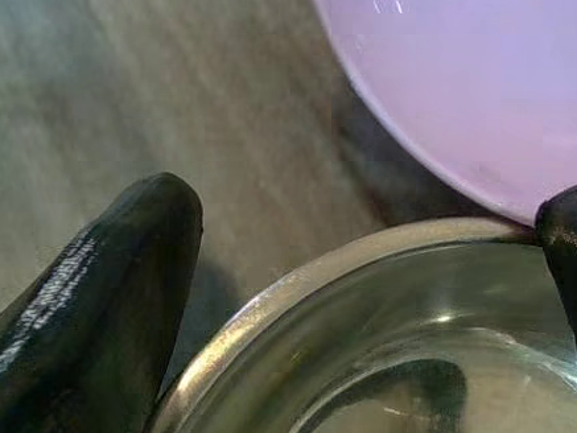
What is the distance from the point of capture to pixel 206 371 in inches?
3.28

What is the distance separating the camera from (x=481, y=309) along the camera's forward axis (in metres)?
0.115

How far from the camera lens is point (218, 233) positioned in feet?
0.405

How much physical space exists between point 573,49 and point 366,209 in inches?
2.84

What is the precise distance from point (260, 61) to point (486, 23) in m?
0.062

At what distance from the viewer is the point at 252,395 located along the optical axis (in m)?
0.099

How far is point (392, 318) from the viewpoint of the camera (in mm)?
112

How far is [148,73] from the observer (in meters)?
0.142

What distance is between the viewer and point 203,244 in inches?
4.80

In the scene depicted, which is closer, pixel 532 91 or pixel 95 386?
pixel 95 386

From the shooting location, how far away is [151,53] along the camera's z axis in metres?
0.145

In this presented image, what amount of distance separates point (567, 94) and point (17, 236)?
137 mm

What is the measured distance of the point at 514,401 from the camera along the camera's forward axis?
0.380 feet

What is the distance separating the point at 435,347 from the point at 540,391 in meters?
0.025

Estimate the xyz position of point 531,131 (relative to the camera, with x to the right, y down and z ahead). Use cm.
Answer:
(6.2, -2.2, 13.0)

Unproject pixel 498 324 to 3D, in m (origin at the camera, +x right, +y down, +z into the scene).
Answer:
(0.047, 0.024, 0.117)

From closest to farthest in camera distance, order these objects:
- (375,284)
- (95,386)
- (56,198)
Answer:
(95,386) → (375,284) → (56,198)

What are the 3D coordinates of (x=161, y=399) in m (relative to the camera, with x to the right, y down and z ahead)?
(-0.018, 0.026, 0.081)

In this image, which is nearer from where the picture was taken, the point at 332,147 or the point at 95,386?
the point at 95,386

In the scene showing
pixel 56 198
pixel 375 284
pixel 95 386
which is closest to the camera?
pixel 95 386

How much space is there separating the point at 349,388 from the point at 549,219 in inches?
2.11

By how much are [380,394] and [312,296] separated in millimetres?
36

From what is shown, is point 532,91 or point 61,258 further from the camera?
point 532,91
